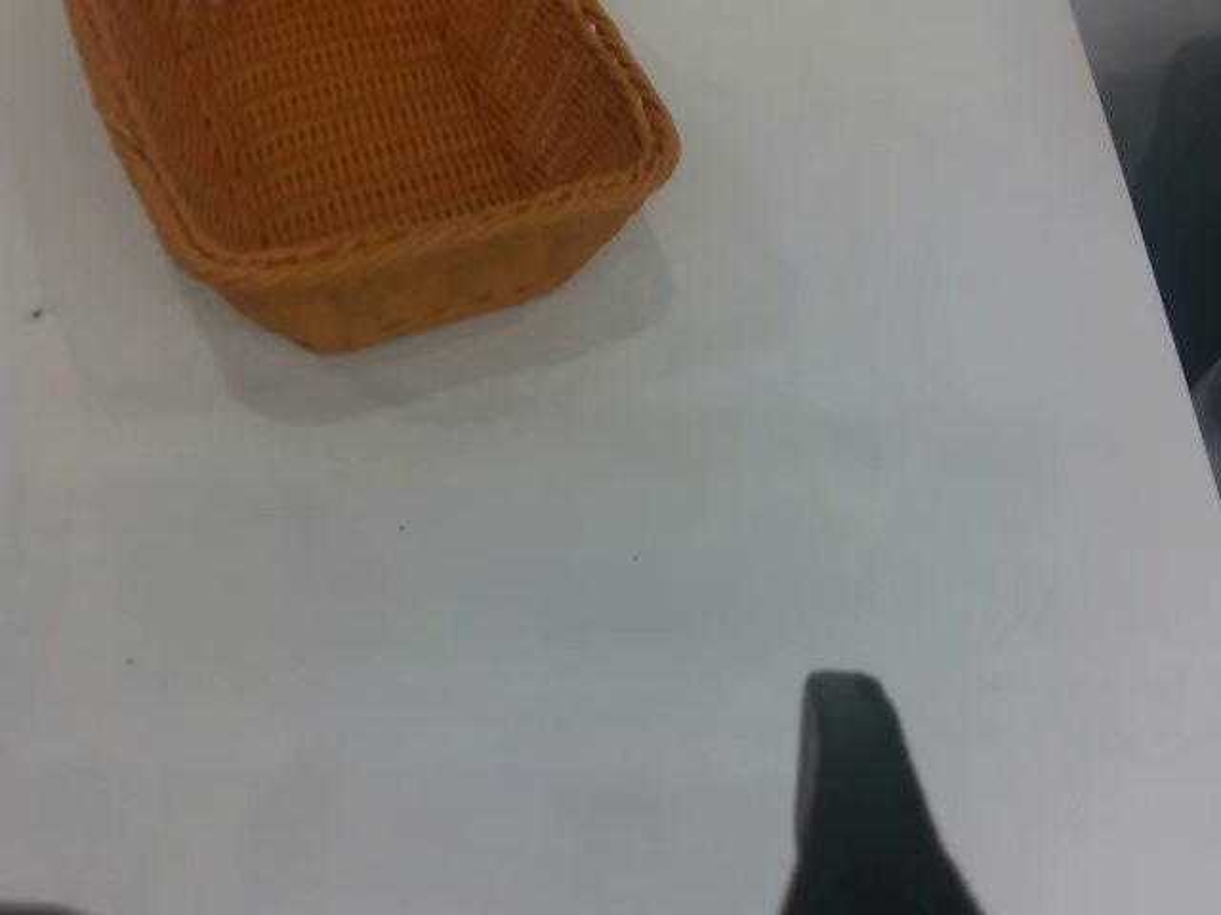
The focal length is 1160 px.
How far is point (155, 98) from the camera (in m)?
0.48
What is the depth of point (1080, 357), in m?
0.54
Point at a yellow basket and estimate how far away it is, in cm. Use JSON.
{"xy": [363, 162], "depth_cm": 55.5}
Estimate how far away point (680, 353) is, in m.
0.52
